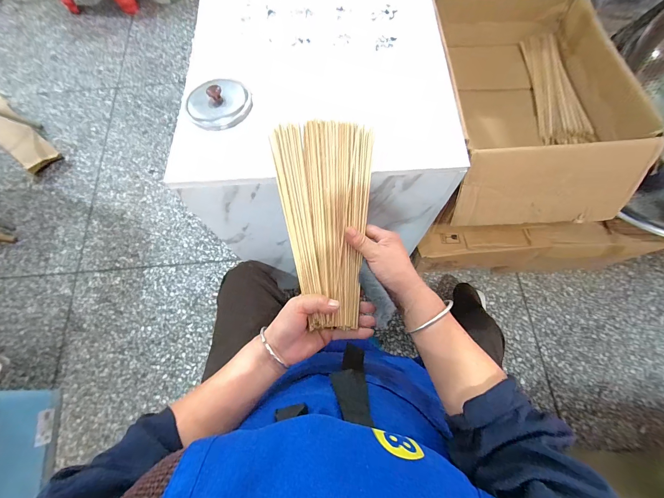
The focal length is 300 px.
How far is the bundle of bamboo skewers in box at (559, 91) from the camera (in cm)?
63.7
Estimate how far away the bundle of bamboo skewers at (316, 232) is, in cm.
41.1
